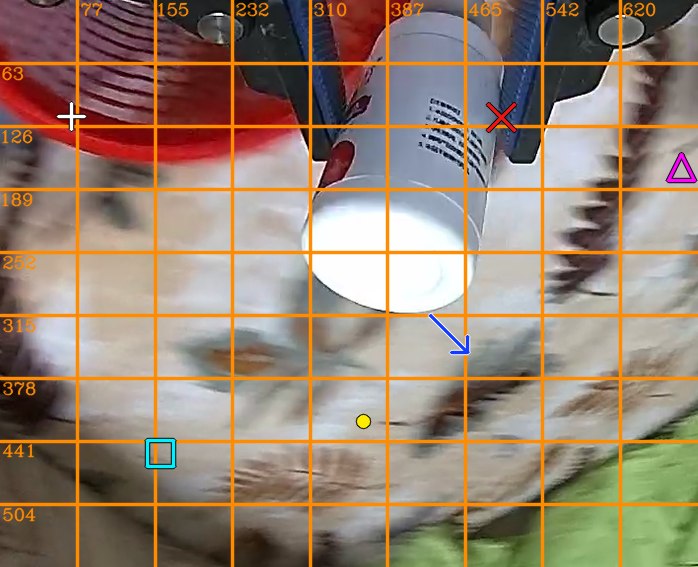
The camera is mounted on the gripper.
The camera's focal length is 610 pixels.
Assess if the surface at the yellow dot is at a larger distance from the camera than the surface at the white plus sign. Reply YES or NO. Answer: YES
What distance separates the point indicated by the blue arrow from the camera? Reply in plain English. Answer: 43.7cm or so.
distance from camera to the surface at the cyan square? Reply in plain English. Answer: 42.0cm or so.
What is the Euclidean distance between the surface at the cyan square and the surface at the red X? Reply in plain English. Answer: About 38.4cm.
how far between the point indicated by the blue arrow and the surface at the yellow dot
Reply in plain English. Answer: Looks like 10.1cm.
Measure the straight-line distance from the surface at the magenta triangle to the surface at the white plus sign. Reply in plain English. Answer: Just about 35.2cm.
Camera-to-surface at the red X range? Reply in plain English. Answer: It's about 11.3cm away.
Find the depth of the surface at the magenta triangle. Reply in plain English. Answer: Its depth is about 34.6cm.
